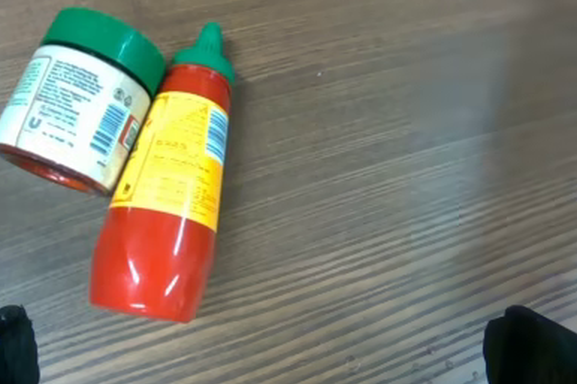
**Question:** To slide the red sauce bottle at x=168, y=196 toward the centre of the photo, which side of it should you push on, left or right?
**Answer:** left

**Question:** Would pushing the red sauce bottle at x=168, y=196 to the left, as seen from the camera, move it toward the green-lidded jar?
**Answer:** yes

